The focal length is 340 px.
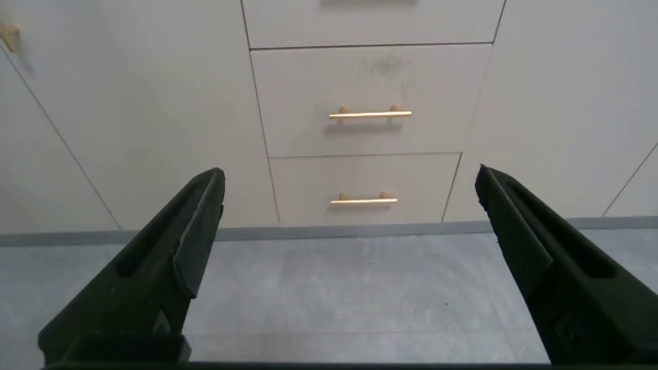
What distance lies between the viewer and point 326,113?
2.079 ft

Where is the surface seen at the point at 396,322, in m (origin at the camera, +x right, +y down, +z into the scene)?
(0.148, 0.298, 0.727)

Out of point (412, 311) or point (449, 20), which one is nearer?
point (449, 20)

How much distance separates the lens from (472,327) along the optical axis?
2.336 ft

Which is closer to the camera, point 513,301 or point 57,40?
point 57,40

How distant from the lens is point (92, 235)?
0.869 m

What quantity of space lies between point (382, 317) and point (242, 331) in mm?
307

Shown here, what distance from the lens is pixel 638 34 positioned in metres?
0.547

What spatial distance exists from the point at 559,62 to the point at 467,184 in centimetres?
29.5

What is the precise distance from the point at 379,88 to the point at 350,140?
0.396 ft

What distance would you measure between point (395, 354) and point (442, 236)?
1.038 feet

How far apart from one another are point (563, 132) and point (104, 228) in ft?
3.538

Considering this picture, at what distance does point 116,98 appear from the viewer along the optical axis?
23.63 inches

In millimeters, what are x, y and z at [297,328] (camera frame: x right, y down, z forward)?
(-65, 309, 723)

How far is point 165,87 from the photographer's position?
590 millimetres

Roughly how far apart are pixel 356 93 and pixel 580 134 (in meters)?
0.474

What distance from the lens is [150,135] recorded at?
0.656 meters

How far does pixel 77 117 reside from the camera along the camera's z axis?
24.65 inches

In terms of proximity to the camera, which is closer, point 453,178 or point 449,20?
point 449,20

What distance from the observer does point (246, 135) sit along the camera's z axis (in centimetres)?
66.1

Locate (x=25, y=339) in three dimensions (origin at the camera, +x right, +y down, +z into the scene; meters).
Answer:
(-0.660, 0.338, 0.731)
